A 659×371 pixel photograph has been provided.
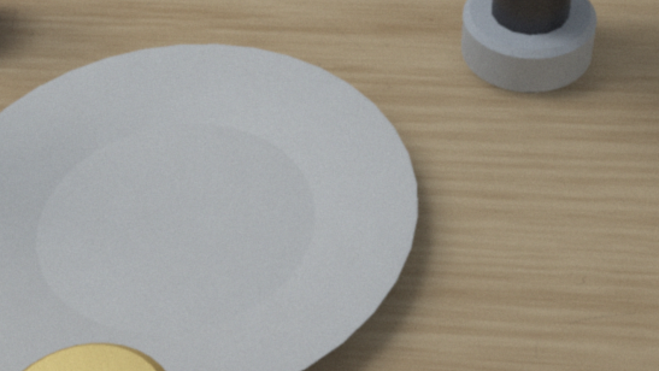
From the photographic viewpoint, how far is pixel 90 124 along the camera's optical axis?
2.302 ft

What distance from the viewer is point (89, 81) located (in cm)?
71.7

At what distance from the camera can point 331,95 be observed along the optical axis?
698mm

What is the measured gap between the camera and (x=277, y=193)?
663 millimetres

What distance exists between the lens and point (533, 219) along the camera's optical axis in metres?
0.65

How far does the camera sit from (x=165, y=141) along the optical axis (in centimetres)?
69.6

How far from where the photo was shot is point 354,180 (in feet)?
2.16

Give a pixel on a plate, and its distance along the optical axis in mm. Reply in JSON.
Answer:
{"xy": [174, 218], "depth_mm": 653}

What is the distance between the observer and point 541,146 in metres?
0.69

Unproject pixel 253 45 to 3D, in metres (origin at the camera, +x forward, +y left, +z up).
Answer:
(0.760, 0.050, 0.092)
